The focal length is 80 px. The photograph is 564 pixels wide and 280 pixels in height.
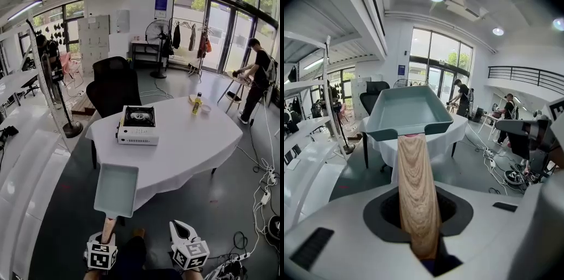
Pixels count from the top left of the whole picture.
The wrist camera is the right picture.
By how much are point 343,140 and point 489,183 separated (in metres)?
3.125

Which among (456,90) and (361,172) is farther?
(456,90)

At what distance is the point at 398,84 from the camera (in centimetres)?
303.1

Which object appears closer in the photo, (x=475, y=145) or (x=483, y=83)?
(x=475, y=145)

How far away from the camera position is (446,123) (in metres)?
0.140

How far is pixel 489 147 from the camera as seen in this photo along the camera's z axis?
6.473ft

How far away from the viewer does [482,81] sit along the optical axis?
3821 millimetres

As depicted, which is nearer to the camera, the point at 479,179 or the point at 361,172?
the point at 361,172

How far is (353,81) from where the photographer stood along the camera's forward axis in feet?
7.175

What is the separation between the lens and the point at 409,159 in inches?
3.73

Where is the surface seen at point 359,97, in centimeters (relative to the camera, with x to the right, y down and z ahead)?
(-65.5, -44.6, 65.3)

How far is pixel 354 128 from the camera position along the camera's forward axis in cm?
232.7

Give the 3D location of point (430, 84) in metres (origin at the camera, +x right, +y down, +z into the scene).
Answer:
(0.377, -2.821, 3.775)

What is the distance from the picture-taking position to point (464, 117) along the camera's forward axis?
42.80 inches

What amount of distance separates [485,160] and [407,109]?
1.886 metres

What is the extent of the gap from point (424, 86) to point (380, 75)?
3.871 metres

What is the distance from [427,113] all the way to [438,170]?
3.719ft

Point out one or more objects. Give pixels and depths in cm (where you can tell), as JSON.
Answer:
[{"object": "handle", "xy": [416, 191]}, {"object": "pan", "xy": [406, 112], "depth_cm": 19.3}]
